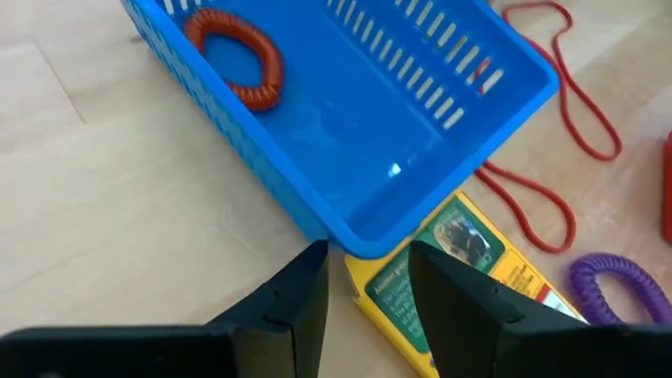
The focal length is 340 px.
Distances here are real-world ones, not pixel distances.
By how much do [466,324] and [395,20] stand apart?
5.52 inches

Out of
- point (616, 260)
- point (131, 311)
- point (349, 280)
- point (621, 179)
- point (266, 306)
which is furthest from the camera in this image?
point (621, 179)

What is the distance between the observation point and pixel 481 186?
0.172 meters

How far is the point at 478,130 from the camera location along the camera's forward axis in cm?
14.5

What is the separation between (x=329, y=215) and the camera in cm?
8.6

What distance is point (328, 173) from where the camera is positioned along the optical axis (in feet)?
0.496

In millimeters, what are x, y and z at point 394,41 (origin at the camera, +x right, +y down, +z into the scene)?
(27, -73, 164)

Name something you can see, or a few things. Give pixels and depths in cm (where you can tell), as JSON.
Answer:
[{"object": "blue basket", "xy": [347, 117], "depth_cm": 16.4}, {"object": "yellow packet", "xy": [481, 239], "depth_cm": 14.5}, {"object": "band", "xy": [239, 65]}]

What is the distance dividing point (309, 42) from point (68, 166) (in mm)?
120

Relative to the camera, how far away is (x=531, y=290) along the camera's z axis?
14.0 centimetres

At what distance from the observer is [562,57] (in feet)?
0.766

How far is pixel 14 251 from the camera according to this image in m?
0.111

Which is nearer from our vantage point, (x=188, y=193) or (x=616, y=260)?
(x=188, y=193)

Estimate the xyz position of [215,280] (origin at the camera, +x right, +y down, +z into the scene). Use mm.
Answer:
(-45, 32, 123)

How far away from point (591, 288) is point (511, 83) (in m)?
0.101

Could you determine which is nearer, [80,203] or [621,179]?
[80,203]

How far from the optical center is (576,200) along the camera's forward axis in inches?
7.29

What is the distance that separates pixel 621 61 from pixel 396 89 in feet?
0.659
